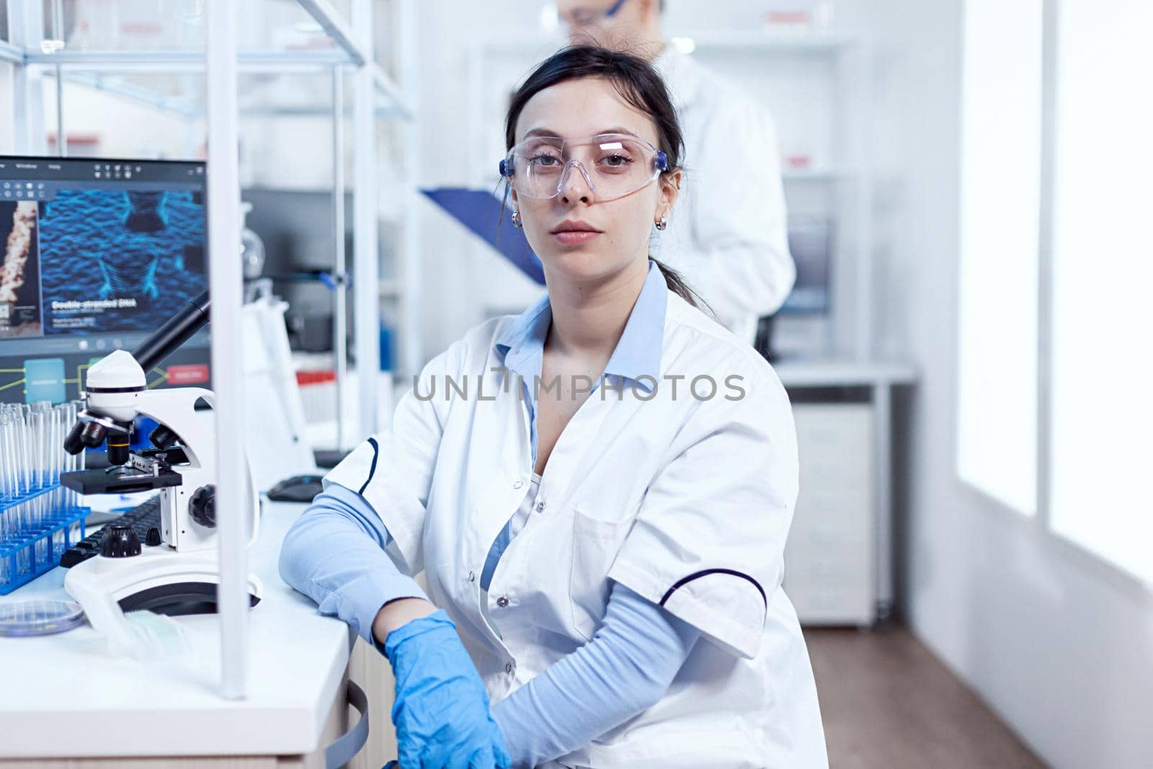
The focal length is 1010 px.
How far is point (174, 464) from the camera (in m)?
1.001
